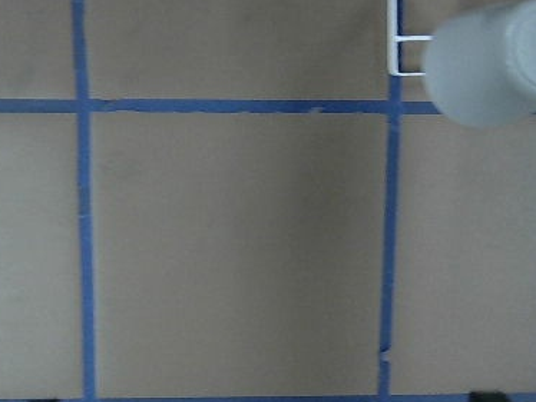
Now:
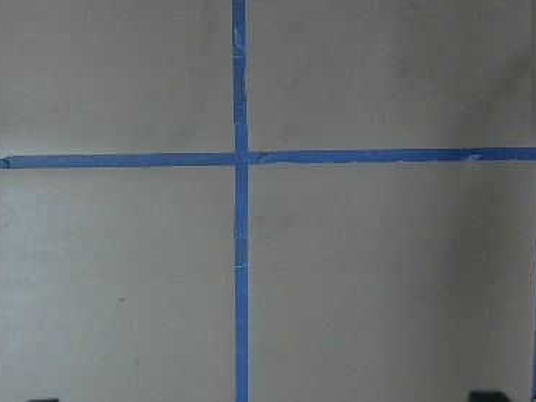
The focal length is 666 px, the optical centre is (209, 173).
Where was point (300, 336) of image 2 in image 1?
[145, 287]
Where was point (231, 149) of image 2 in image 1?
[72, 96]
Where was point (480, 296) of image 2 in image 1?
[326, 249]
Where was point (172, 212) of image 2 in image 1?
[13, 159]
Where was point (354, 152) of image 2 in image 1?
[197, 101]
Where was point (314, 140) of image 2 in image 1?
[156, 89]
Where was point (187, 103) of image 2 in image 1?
[25, 48]
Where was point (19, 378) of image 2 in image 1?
out of view
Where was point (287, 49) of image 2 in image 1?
out of view
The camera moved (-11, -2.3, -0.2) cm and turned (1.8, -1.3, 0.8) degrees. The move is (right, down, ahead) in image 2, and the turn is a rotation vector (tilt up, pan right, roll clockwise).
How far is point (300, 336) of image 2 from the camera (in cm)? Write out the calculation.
Same point in image 1: (145, 287)
Lens distortion: small
With the camera's turn undone = (145, 287) rotated by (-1.8, 1.3, -0.8) degrees = (162, 309)
Shift in x = 162 - 300 = -138 px
Pixels from centre = 162 - 209 = -47 px
Depth = (focal length * move right - pixels from centre * move ahead) / shift = (666 * (-11) - (-47) * (-0.2)) / (-138) = (-7326 - 9.4) / (-138) = -7335.4 / (-138) = 53.2 cm
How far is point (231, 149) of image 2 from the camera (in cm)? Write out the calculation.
Same point in image 1: (72, 96)
Lens distortion: small
With the camera's turn undone = (72, 96) rotated by (-1.8, 1.3, -0.8) degrees = (87, 119)
Shift in x = 87 - 231 = -144 px
Pixels from centre = 87 - 209 = -122 px
Depth = (focal length * move right - pixels from centre * move ahead) / shift = (666 * (-11) - (-122) * (-0.2)) / (-144) = (-7326 - 24.4) / (-144) = -7350.4 / (-144) = 51.0 cm
